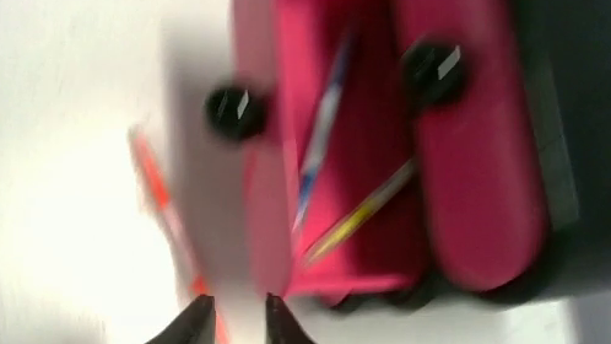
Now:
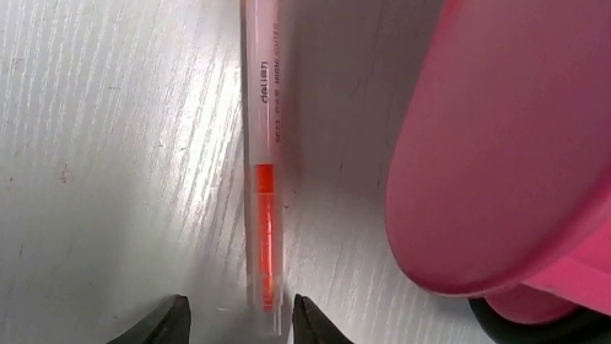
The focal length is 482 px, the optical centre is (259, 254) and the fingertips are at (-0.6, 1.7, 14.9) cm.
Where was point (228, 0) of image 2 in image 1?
[151, 211]
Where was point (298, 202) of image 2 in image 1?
[218, 289]
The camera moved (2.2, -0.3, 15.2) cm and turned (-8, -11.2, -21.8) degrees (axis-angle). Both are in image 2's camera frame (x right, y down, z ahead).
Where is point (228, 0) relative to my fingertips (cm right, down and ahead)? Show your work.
Match in image 1: (151, 211)
Lens distortion: small
Corrected for the turn = (151, 211) rotated by (8, 11.2, 21.8) degrees = (280, 125)
Parallax in y = 125 - 0 = 125 px
Pixels from centre = 125 - 254 = -129 px
Depth = (focal length * move down - pixels from centre * move ahead) / parallax = (482 * (-0.3) - (-129) * 15.2) / 125 = (-144.6 - (-1960.8)) / 125 = 1816.2 / 125 = 14.5 cm
Right of the camera = (x - centre x) * depth / focal length = (228 - 259) * 14.5 / 482 = -0.9 cm
Down from the camera = (y - centre y) * depth / focal length = (0 - 254) * 14.5 / 482 = -7.6 cm
From the fingertips = (right, down, depth) - fingertips = (-0.9, -7.6, 14.5) - (-0.6, 1.7, 14.9) = (-0.3, -9.3, -0.4) cm
Between the fingers? no
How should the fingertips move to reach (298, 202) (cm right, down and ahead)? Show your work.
Match in image 1: (218, 289)
Lens distortion: small
Corrected for the turn = (218, 289) rotated by (8, 11.2, 21.8) degrees = (313, 223)
Parallax in y = 223 - 202 = 21 px
Pixels from centre = 223 - 254 = -31 px
Depth = (focal length * move down - pixels from centre * move ahead) / parallax = (482 * (-0.3) - (-31) * 15.2) / 21 = (-144.6 - (-471.2)) / 21 = 326.6 / 21 = 15.6 cm
Right of the camera = (x - centre x) * depth / focal length = (298 - 259) * 15.6 / 482 = 1.3 cm
Down from the camera = (y - centre y) * depth / focal length = (202 - 254) * 15.6 / 482 = -1.7 cm
From the fingertips = (right, down, depth) - fingertips = (1.3, -1.7, 15.6) - (-0.6, 1.7, 14.9) = (1.9, -3.4, 0.7) cm
Between the fingers? no
